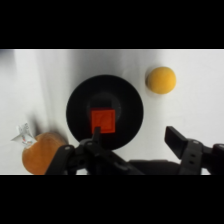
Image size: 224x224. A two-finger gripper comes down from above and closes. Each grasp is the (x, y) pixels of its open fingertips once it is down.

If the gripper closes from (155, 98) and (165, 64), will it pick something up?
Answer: Yes

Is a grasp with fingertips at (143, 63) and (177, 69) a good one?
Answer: No

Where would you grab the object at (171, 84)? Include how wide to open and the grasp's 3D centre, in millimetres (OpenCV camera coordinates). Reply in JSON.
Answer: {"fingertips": [[156, 63], [161, 98]], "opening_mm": 87, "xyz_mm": [118, -77, 304]}

